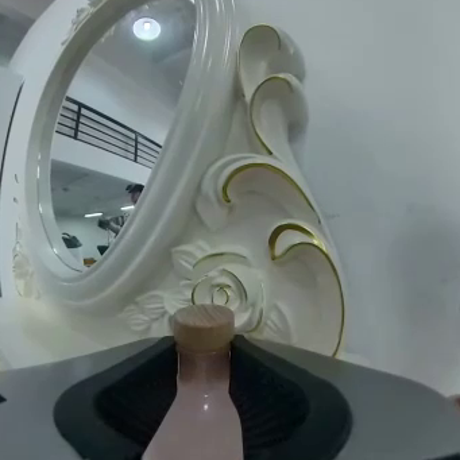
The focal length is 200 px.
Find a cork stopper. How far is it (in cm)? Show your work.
Position in the image: (204, 327)
Endpoints: (171, 329), (234, 329)
Size in the image = 234 - 171 = 63 px
True size ≈ 3.1 cm
Distance from the camera = focal length · true size / size in the image = 200 · 3.1 / 63 = 9.8 cm
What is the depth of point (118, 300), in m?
0.211
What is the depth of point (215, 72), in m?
0.145
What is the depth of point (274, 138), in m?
0.139
